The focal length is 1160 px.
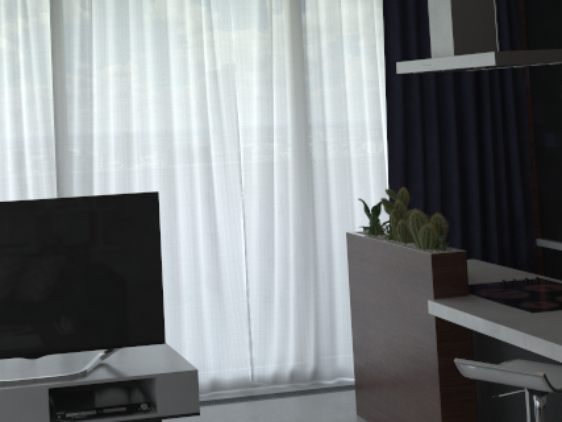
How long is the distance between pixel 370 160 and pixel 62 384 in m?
2.78

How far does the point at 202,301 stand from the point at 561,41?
8.64 ft

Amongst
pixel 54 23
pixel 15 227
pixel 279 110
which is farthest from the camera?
pixel 279 110

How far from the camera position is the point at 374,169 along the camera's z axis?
7297 mm

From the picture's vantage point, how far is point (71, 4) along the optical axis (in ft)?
21.7

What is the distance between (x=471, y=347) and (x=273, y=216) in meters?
1.81

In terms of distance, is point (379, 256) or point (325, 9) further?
point (325, 9)

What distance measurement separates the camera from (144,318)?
218 inches

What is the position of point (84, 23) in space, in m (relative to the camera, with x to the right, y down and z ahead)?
(-1.13, -1.07, 6.59)

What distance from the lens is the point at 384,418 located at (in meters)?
6.18

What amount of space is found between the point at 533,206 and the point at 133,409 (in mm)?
3310

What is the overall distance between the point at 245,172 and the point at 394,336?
1.53 meters

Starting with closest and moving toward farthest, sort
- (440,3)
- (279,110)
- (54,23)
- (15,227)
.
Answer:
(15,227), (440,3), (54,23), (279,110)

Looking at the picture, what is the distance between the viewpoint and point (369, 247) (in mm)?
6176

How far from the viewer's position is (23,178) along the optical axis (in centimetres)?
658

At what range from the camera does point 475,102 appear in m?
7.36

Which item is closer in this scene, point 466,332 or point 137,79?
point 466,332

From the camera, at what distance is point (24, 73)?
260 inches

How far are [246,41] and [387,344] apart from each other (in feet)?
6.61

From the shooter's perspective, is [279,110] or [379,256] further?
[279,110]

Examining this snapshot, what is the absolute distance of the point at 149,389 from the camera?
553 cm

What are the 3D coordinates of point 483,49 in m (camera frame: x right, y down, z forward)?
(1.00, -0.80, 5.83)

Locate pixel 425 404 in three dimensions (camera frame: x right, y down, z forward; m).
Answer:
(0.66, 0.87, 5.71)
